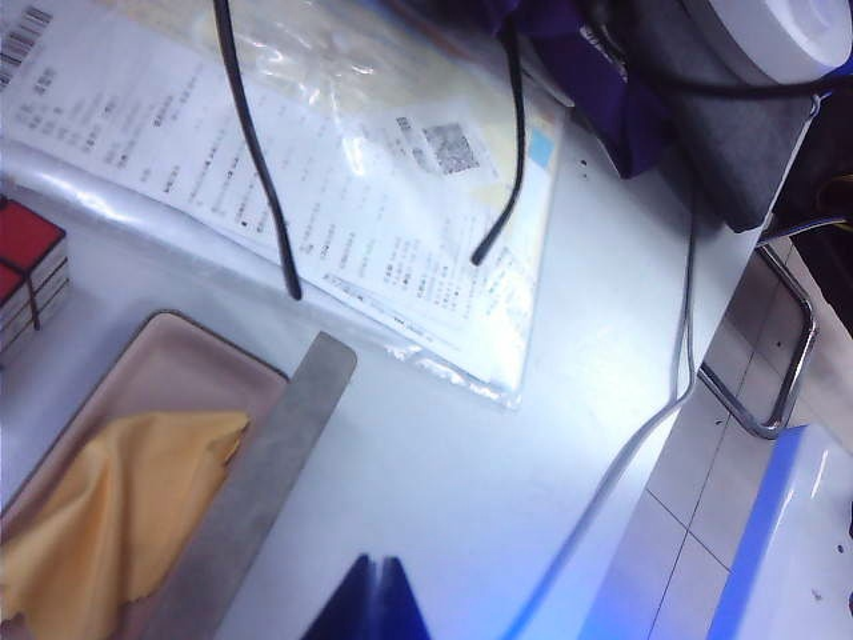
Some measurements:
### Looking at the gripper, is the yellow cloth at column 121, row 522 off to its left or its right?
Left.

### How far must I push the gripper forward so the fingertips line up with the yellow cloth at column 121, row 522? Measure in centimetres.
9.3 cm.

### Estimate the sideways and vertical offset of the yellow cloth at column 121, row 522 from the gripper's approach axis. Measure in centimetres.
10.7 cm to the left, 9.3 cm down.

